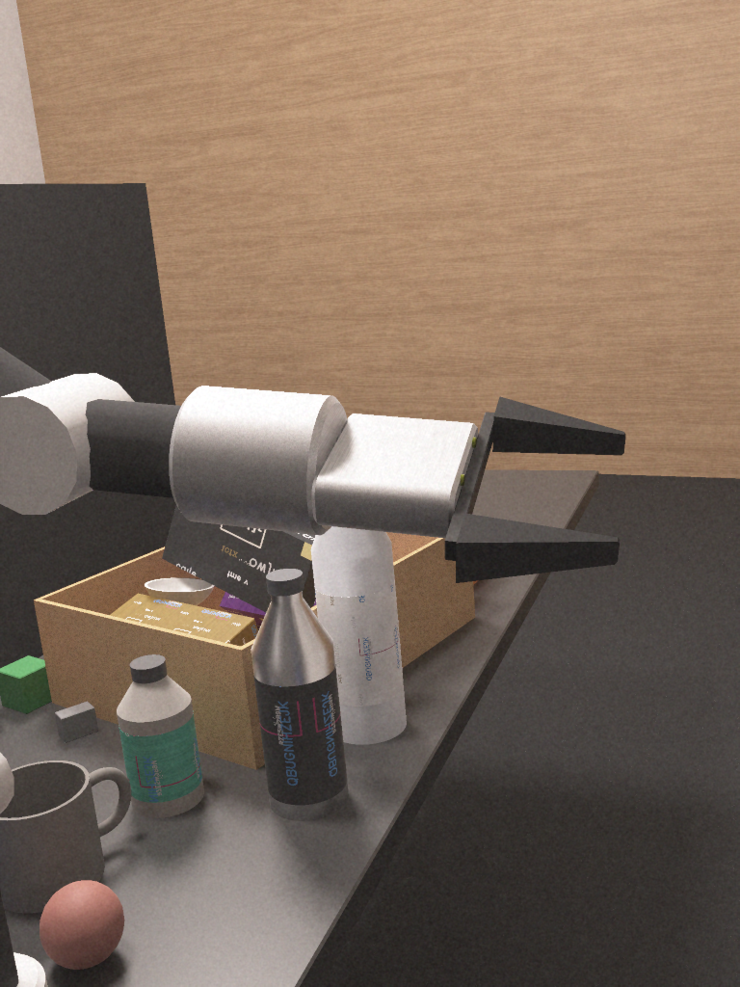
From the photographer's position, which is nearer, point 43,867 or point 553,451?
point 553,451

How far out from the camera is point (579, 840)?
75.79 inches

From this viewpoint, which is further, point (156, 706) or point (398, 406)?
point (398, 406)

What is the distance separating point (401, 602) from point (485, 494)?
0.691 metres

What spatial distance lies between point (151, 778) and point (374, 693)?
0.711 ft

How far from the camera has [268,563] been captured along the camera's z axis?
1.103 meters

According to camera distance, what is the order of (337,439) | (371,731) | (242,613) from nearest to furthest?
(337,439), (371,731), (242,613)

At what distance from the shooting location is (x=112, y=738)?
102.9cm

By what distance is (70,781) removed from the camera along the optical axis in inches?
32.68

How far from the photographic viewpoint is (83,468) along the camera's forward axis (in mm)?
473

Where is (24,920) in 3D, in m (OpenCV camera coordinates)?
(-0.257, 0.317, 0.765)

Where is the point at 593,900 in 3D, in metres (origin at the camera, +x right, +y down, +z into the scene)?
(0.382, 0.697, 1.759)

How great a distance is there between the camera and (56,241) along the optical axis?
179.0 centimetres

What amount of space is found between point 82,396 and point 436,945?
1.454 metres

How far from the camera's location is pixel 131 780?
884mm

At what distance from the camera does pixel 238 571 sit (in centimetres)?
112.2

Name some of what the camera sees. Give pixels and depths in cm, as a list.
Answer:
- block (76, 722): 103.1 cm
- bottle (299, 705): 83.2 cm

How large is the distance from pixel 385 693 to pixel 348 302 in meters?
3.928
